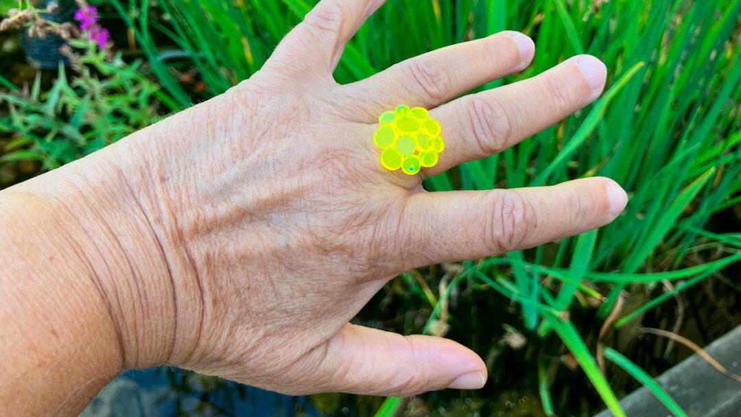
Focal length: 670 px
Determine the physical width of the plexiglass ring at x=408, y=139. About 2.5 centimeters.
